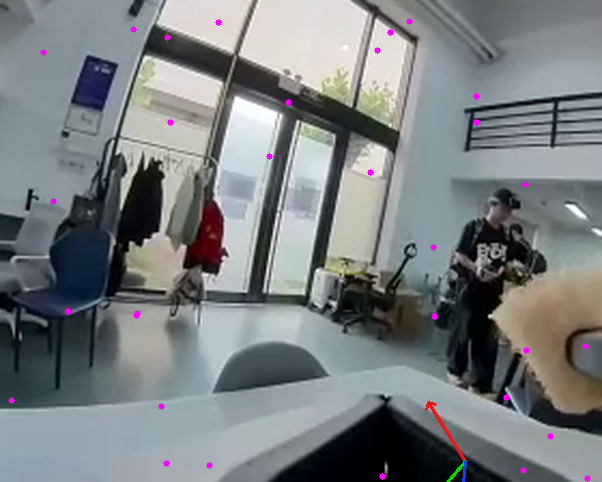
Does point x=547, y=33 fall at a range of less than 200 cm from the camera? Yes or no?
no
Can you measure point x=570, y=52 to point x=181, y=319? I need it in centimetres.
576 cm
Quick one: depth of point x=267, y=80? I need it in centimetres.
365 cm
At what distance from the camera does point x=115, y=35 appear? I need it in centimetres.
261 cm
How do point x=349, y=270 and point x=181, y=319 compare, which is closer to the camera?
point x=181, y=319
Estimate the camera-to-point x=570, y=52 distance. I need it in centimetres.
300 cm
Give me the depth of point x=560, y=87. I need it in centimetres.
320 cm
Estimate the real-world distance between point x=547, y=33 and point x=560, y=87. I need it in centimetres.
100 cm
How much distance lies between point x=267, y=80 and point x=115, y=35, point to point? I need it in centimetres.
170 cm
